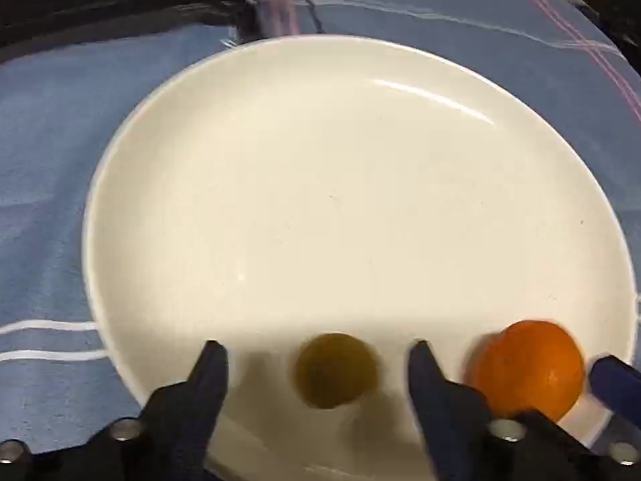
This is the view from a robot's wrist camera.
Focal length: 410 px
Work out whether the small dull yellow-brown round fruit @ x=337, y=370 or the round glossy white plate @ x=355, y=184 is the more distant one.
I think the round glossy white plate.
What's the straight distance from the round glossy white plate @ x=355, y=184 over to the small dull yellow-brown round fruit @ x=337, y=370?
They're about 3.8 inches apart.
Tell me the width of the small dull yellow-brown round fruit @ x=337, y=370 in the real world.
I'd estimate 1.3 inches.
